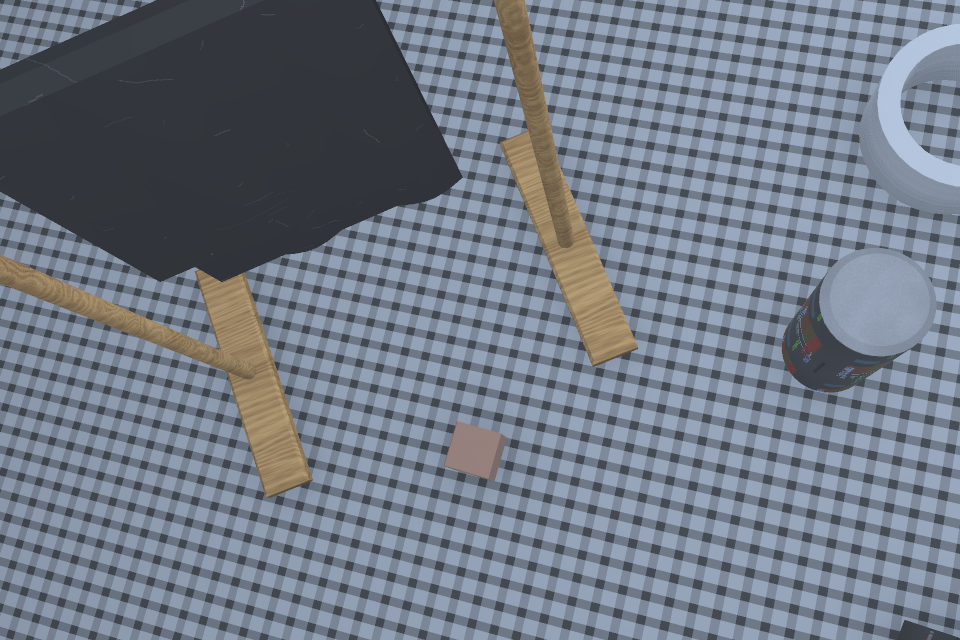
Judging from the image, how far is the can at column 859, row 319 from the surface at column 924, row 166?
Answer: About 15.0 cm
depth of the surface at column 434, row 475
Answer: About 61.2 cm
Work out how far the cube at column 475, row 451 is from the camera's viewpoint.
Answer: About 58.3 cm
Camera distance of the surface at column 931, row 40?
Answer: About 57.2 cm
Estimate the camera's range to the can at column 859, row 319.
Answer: About 46.1 cm
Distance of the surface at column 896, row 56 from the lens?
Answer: About 57.3 cm
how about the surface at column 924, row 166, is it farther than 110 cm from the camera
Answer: No
